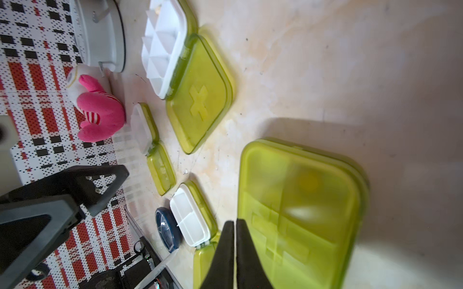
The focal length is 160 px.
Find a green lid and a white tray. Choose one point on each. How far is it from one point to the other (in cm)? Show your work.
Green lid: at (302, 192), depth ≈ 8.3 cm
White tray: at (164, 37), depth ≈ 15.3 cm
Gap across the image ≈ 15.4 cm
Depth gap = 15.3 − 8.3 = 7.0 cm
Distance = √(gap across the image² + depth gap²) = √(15.4² + 7.0²) = 16.9 cm
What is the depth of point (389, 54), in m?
0.07
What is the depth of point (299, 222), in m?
0.09
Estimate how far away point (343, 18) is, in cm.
7.5
